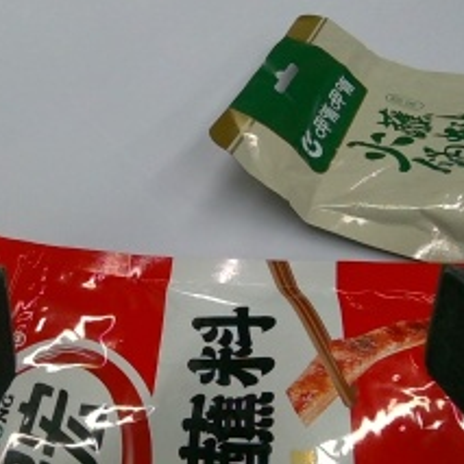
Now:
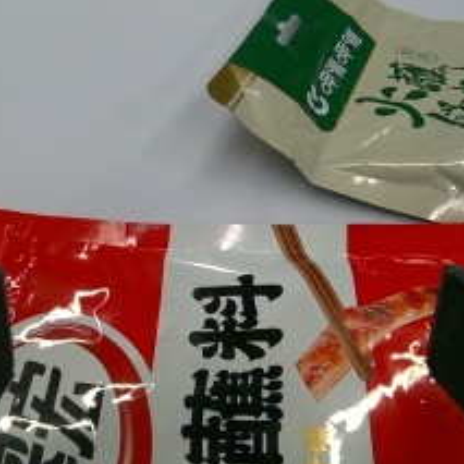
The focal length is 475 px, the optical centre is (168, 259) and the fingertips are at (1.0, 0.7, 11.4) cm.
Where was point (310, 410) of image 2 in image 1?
[299, 434]
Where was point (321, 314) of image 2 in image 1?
[310, 345]
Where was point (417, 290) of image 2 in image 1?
[399, 325]
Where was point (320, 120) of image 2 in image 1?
[313, 163]
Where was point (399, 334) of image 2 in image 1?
[382, 365]
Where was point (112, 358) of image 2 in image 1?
[116, 382]
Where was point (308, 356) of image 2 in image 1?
[297, 383]
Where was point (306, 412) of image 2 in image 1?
[295, 436]
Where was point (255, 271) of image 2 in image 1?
[251, 303]
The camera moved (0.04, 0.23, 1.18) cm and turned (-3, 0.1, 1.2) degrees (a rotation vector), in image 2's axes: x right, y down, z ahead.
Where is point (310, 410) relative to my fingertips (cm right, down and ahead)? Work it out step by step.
In image 1: (299, 434)
Lens distortion: small
With the camera's turn undone = (299, 434) rotated by (3, -0.1, -1.2) degrees = (299, 403)
Parallax in x = 299 - 310 = -11 px
Pixels from centre = 299 - 168 = 131 px
Depth = (focal length * move right - pixels from centre * move ahead) / parallax = (475 * 0.04 - 131 * 1.18) / (-11) = (19 - 154.58) / (-11) = -135.58 / (-11) = 12.3 cm
Right of the camera = (x - centre x) * depth / focal length = (310 - 168) * 12.3 / 475 = 3.7 cm
Down from the camera = (y - centre y) * depth / focal length = (410 - 259) * 12.3 / 475 = 3.9 cm
Offset = (right, down, depth) - fingertips = (3.7, 3.9, 12.3) - (1.0, 0.7, 11.4) = (2.7, 3.2, 0.9) cm
Is that point where the fingertips would close? no
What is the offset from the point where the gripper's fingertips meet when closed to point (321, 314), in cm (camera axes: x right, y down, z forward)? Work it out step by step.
In image 1: (310, 345)
Lens distortion: small, but the parallax is too slight for a reliable depth
Estimated depth ≈ 13.3 cm
Right of the camera = (x - centre x) * depth / focal length = (321 - 168) * 13.3 / 475 = 4.3 cm
Down from the camera = (y - centre y) * depth / focal length = (314 - 259) * 13.3 / 475 = 1.5 cm
Offset = (right, down, depth) - fingertips = (4.3, 1.5, 13.3) - (1.0, 0.7, 11.4) = (3.3, 0.8, 1.9) cm
Is that point where the fingertips would close? no
